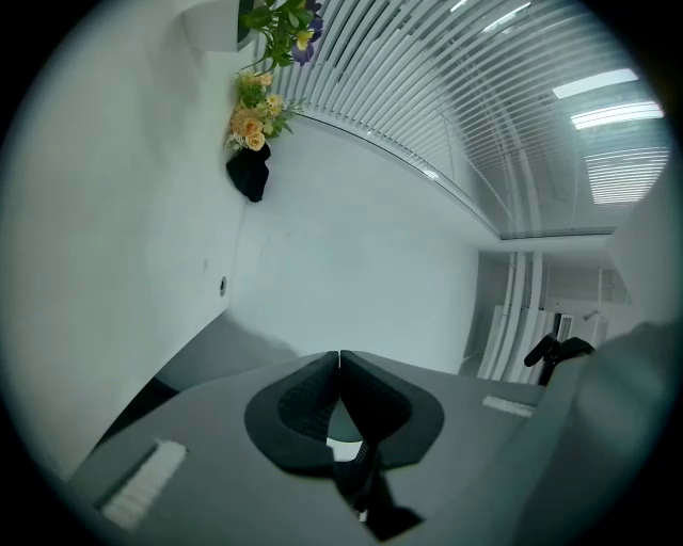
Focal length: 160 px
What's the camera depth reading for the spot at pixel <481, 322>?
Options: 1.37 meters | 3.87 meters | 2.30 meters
1.37 meters
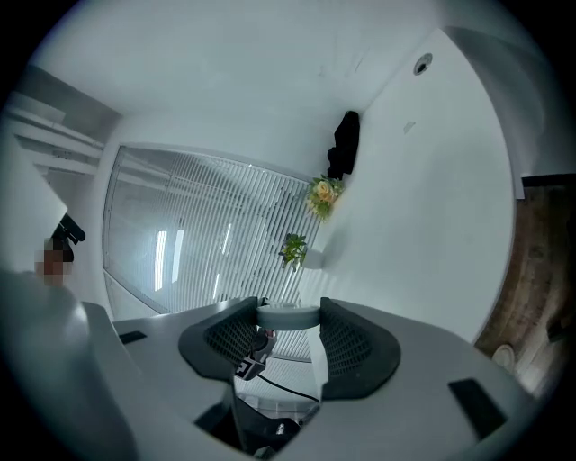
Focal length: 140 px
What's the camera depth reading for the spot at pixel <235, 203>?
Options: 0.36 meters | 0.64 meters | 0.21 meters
0.64 meters
